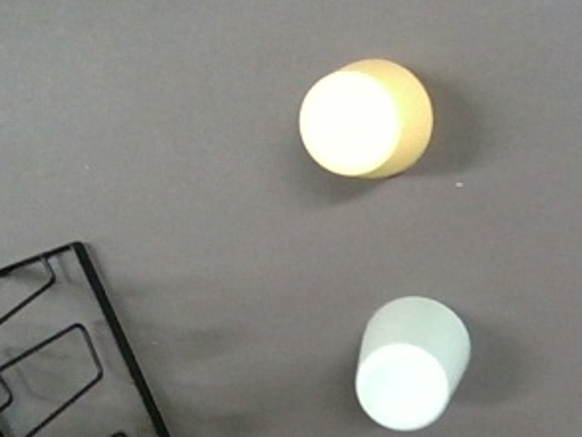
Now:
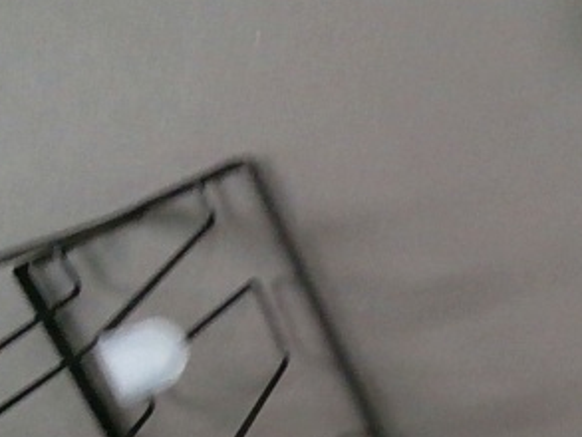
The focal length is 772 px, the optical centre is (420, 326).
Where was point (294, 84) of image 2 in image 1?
[109, 197]
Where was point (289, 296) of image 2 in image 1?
[105, 333]
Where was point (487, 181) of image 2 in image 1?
[233, 269]
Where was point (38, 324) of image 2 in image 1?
out of view
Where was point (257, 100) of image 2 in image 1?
[84, 205]
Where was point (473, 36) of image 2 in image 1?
[223, 177]
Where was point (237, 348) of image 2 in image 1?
[70, 364]
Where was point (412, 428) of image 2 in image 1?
[186, 426]
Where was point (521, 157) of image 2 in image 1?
[254, 256]
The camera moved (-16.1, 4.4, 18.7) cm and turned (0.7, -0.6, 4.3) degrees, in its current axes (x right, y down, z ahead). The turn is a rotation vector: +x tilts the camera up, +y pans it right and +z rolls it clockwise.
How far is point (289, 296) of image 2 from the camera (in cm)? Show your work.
Same point in image 1: (105, 333)
Lens distortion: small
With the camera's turn undone = (105, 333) rotated by (-0.7, 0.6, -4.3) degrees = (116, 366)
Disparity in x = 116 - 289 = -173 px
Pixels from centre = 116 - 420 = -304 px
Depth = (focal length · move right - pixels from centre · move ahead) / disparity = (772 · (-16.1) - (-304) · 18.7) / (-173) = (-12429.2 - (-5684.8)) / (-173) = -6744.4 / (-173) = 39.0 cm
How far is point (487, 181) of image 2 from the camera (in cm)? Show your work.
Same point in image 1: (233, 269)
Lens distortion: small
With the camera's turn undone = (233, 269) rotated by (-0.7, 0.6, -4.3) degrees = (238, 292)
Disparity in x = 238 - 487 = -249 px
Pixels from centre = 238 - 420 = -182 px
Depth = (focal length · move right - pixels from centre · move ahead) / disparity = (772 · (-16.1) - (-182) · 18.7) / (-249) = (-12429.2 - (-3403.4)) / (-249) = -9025.8 / (-249) = 36.2 cm
